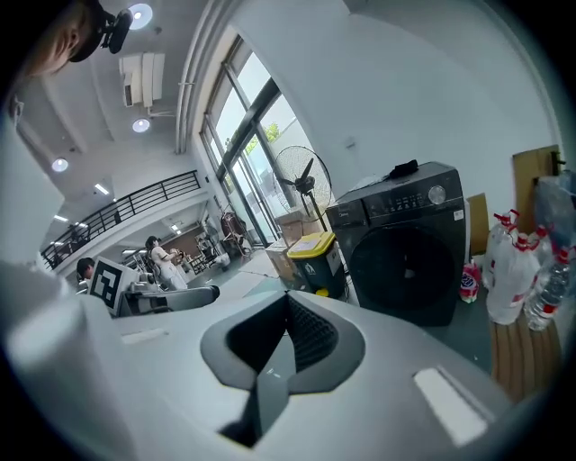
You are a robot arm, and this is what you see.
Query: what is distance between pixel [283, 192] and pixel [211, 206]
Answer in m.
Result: 4.10 m
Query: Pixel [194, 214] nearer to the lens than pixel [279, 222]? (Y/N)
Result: N
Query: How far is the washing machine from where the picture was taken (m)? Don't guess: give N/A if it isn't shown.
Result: 0.46 m
